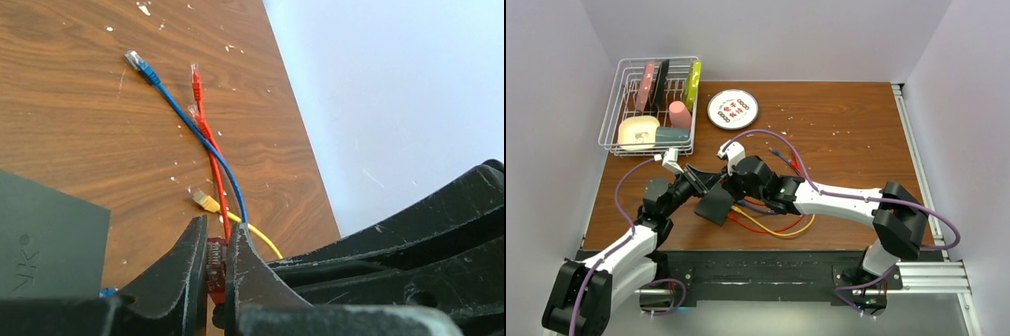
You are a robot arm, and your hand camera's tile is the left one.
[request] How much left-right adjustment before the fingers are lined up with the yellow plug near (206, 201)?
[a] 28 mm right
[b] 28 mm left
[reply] b
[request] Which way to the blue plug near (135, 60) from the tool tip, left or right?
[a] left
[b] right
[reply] a
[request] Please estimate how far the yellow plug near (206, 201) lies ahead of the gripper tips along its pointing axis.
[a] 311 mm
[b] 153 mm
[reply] b
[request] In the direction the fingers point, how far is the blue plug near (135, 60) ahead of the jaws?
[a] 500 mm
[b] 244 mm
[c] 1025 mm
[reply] b
